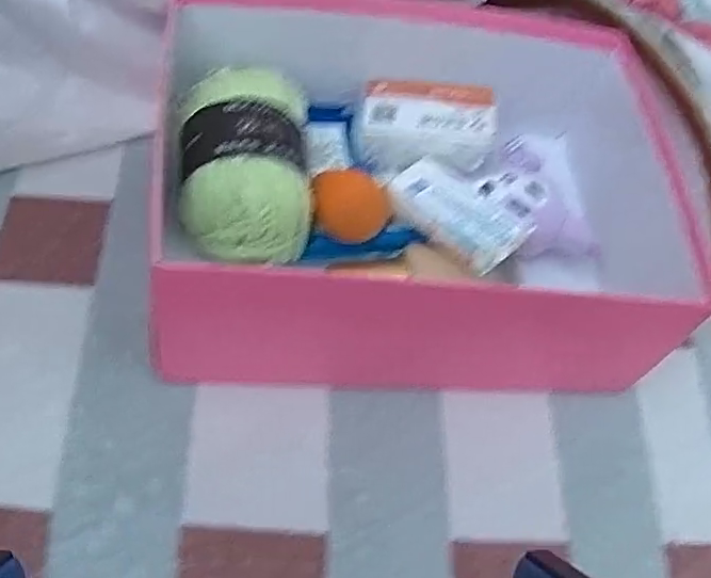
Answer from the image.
- How far is pixel (237, 247) from where the picture was taken? Give it in metres. Just the number.
= 0.428
- Does pixel (47, 538) or pixel (628, 63) sit farther from the camera?
= pixel (628, 63)
- For pixel (99, 308) and pixel (25, 439), how much farther from the camera is the first? Give it in metres. Just the number.
= 0.057
